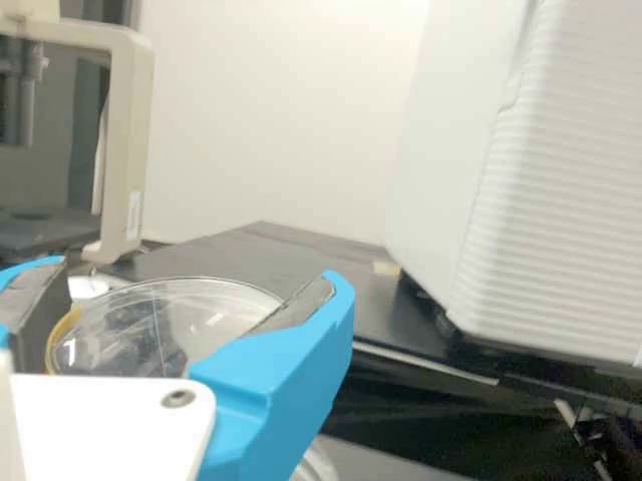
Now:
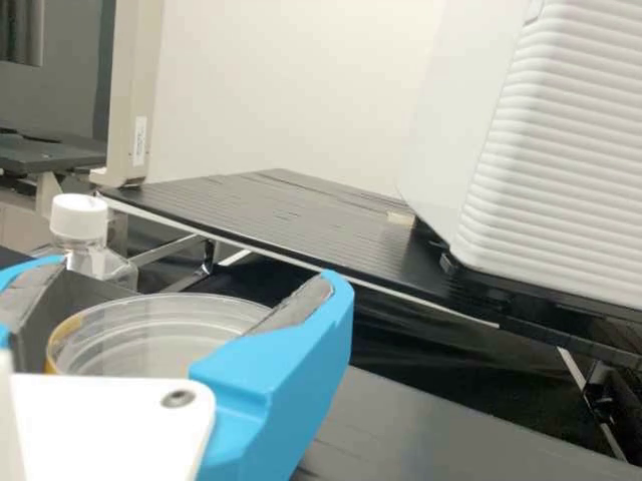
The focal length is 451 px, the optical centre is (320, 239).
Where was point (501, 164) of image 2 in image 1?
[493, 237]
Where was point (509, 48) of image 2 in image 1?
[489, 128]
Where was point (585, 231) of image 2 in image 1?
[574, 295]
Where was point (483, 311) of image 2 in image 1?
[479, 368]
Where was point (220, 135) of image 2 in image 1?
[197, 190]
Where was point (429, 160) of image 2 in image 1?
[414, 219]
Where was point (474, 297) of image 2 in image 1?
[472, 355]
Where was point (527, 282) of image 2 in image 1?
[524, 344]
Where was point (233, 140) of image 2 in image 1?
[211, 195]
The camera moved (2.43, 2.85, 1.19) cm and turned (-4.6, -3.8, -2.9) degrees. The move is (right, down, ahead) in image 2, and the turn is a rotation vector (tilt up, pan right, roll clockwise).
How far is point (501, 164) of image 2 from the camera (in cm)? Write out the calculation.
Match in image 1: (493, 237)
Lens distortion: small
With the camera's turn undone = (493, 237) rotated by (4.6, 3.8, 2.9) degrees = (530, 210)
Parallax in y = 210 - 164 = 46 px
Pixels from centre = 210 - 239 = -29 px
Depth = (focal length · move down - pixels from centre · move ahead) / parallax = (451 · 2.85 - (-29) · 1.19) / 46 = (1285.35 - (-34.51)) / 46 = 1319.86 / 46 = 28.7 cm
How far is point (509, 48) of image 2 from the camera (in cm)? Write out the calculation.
Match in image 1: (489, 128)
Lens distortion: small
With the camera's turn undone = (489, 128) rotated by (4.6, 3.8, 2.9) degrees = (535, 95)
Parallax in y = 95 - 48 = 47 px
Pixels from centre = 95 - 239 = -144 px
Depth = (focal length · move down - pixels from centre · move ahead) / parallax = (451 · 2.85 - (-144) · 1.19) / 47 = (1285.35 - (-171.36)) / 47 = 1456.71 / 47 = 31.0 cm
